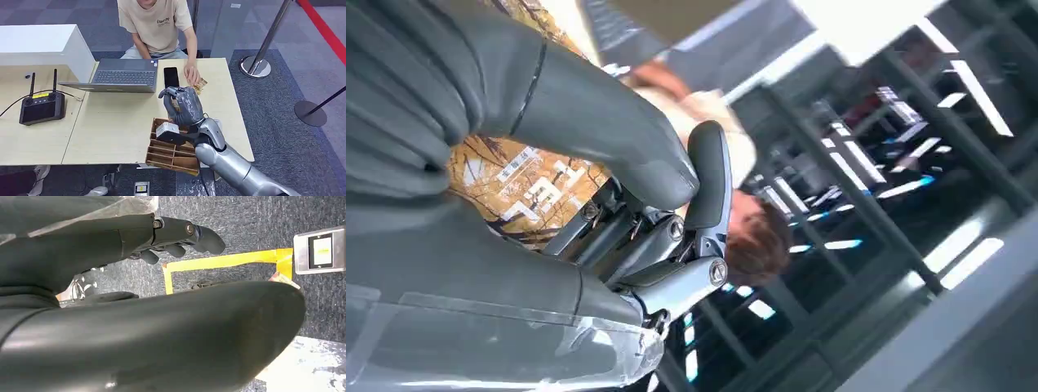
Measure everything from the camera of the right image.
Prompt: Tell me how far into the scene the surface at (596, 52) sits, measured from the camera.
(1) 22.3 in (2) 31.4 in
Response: (1) 22.3 in

